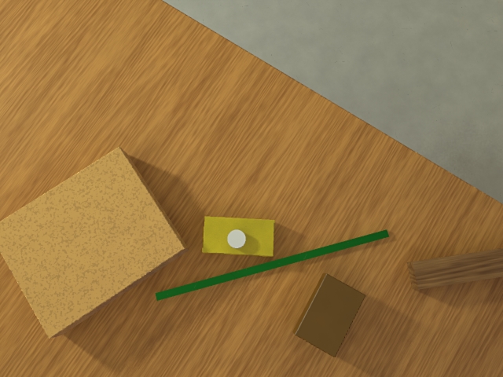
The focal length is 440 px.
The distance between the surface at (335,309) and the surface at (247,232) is 5.2 inches.
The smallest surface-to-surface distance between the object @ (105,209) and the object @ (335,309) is 6.0 inches.
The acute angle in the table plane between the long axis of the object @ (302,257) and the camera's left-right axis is 15 degrees.
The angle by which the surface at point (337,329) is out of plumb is 90 degrees.
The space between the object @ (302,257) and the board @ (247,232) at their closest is 0.2 inches.
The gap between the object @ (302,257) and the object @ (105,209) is 0.8 inches.
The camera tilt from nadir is 11 degrees.
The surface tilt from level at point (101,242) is 0 degrees.
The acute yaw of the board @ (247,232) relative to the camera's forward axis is 87 degrees.
